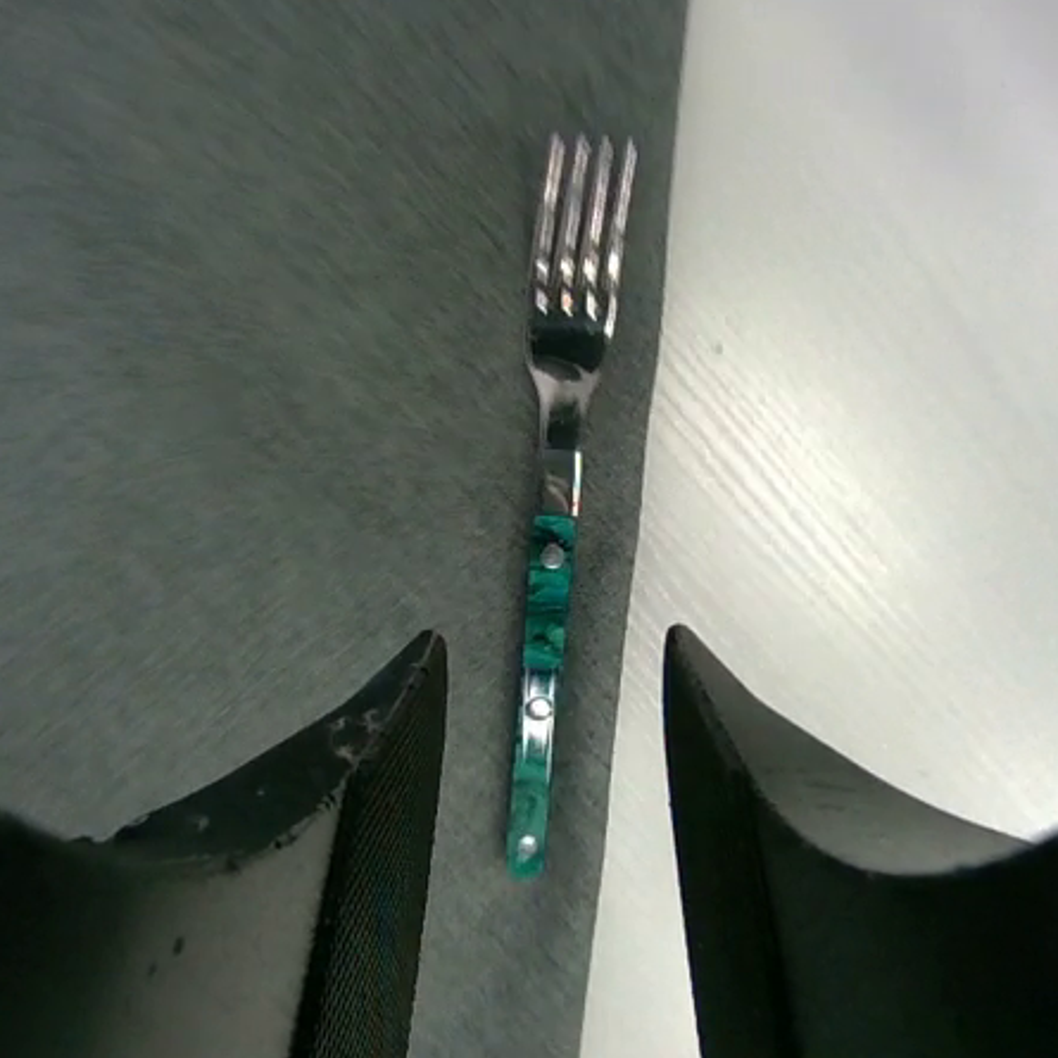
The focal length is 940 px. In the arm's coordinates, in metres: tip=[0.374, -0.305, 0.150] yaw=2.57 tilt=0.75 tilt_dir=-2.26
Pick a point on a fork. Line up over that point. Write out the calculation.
Fork: at (557, 540)
Where the gripper would land: (509, 530)
Error right in the picture ~ 0.014 m
Error up in the picture ~ -0.003 m
Picture right, in the arm's axes = (cos(yaw), sin(yaw)) = (cos(2.57), sin(2.57)) = (-0.841, 0.541)
Picture up, in the arm's axes = (-sin(yaw), cos(yaw)) = (-0.541, -0.841)
Move = error right * picture right + error up * picture up = 0.014 * (-0.841, 0.541) + (-0.003) * (-0.541, -0.841) = (-0.010, 0.010) m
Goal = tip + move = (0.374, -0.305) + (-0.010, 0.010) = (0.364, -0.295) m
Length of the move = sqrt((-0.010)**2 + 0.010**2) = 0.014 m
Already lined up (within 0.02 m)? 0.014 < 0.02, so yes
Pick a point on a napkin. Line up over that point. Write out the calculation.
Napkin: at (141, 374)
Where the gripper would land: (509, 530)
Error right in the picture ~ -0.099 m
Error up in the picture ~ 0.045 m
Picture right, in the arm's axes = (cos(yaw), sin(yaw)) = (cos(2.57), sin(2.57)) = (-0.841, 0.541)
Picture up, in the arm's axes = (-sin(yaw), cos(yaw)) = (-0.541, -0.841)
Move = error right * picture right + error up * picture up = -0.099 * (-0.841, 0.541) + 0.045 * (-0.541, -0.841) = (0.059, -0.091) m
Goal = tip + move = (0.374, -0.305) + (0.059, -0.091) = (0.433, -0.396) m
Length of the move = sqrt(0.059**2 + (-0.091)**2) = 0.108 m
Already lined up (within 0.02 m)? 0.108 >= 0.02, so no
